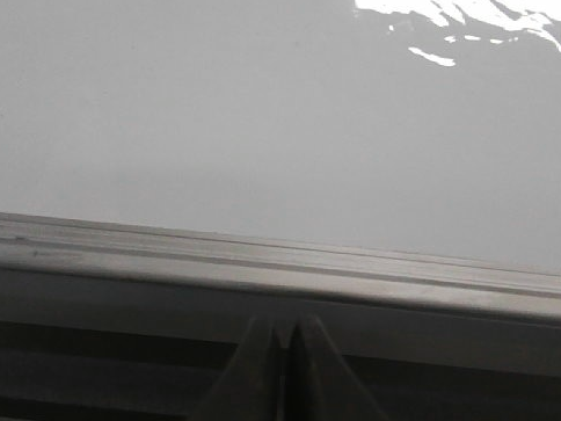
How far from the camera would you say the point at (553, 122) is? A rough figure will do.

around 0.21 m

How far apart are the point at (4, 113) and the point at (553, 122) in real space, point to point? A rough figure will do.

around 0.20 m

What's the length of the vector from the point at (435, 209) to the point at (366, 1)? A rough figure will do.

around 0.08 m

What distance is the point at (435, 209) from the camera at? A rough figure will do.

around 0.21 m

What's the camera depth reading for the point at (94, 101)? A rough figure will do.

around 0.21 m

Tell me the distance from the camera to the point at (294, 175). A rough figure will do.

around 0.21 m

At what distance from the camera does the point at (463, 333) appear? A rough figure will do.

around 0.21 m

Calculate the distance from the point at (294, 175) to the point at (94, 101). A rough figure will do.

around 0.08 m

